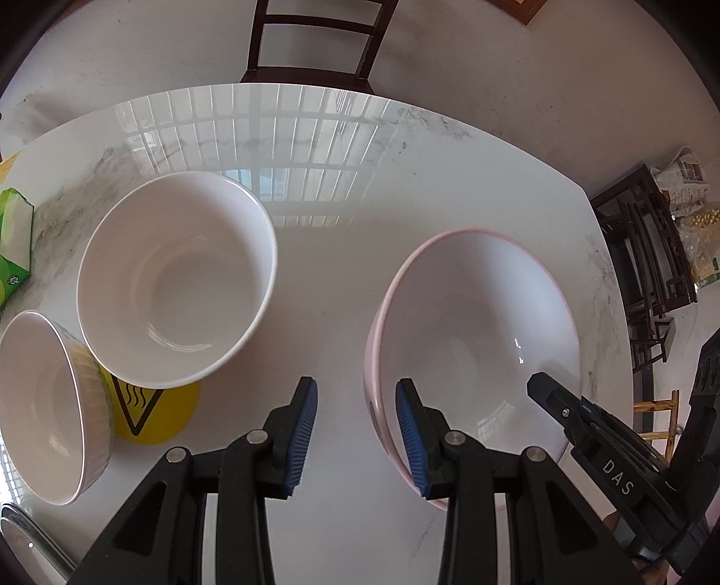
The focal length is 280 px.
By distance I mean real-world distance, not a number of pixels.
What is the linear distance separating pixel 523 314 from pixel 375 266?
0.11 m

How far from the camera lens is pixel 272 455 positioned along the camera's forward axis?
0.231 feet

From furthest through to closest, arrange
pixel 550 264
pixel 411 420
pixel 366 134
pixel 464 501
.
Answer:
pixel 550 264, pixel 366 134, pixel 411 420, pixel 464 501

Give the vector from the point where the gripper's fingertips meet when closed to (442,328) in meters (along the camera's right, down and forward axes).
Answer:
(0.057, -0.023, 0.042)

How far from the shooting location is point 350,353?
0.18m

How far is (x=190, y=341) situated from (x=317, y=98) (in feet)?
0.94

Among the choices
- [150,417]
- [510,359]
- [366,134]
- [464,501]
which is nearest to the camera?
[464,501]

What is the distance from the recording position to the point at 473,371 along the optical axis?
0.18 m

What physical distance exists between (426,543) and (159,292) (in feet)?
0.91

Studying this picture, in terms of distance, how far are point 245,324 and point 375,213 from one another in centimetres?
13.4

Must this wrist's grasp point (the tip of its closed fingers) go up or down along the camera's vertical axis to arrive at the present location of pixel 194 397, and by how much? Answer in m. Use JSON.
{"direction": "down", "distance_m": 0.020}

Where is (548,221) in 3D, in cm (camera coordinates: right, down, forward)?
(27.0, -12.5, 30.2)

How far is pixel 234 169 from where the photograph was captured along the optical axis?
195 millimetres

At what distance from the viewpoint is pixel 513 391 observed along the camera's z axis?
6.74 inches

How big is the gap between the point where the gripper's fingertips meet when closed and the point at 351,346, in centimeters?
5.5

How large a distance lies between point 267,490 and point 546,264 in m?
0.35

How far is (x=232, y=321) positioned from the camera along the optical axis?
16.7 cm

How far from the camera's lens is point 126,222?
0.11 metres

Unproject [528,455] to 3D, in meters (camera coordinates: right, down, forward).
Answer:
(0.052, 0.043, 0.062)

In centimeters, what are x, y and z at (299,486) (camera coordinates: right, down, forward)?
(-3.6, 11.3, 15.1)

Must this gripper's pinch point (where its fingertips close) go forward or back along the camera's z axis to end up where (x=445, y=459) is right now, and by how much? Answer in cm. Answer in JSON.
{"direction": "back", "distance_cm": 6.3}

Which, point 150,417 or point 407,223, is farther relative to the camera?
point 407,223

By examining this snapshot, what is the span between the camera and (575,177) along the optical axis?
44.36 inches

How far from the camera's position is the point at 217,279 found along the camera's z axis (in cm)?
17.0

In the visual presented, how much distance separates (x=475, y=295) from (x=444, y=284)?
29 mm

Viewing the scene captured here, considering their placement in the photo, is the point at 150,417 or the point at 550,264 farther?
the point at 550,264

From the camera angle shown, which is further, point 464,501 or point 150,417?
point 150,417
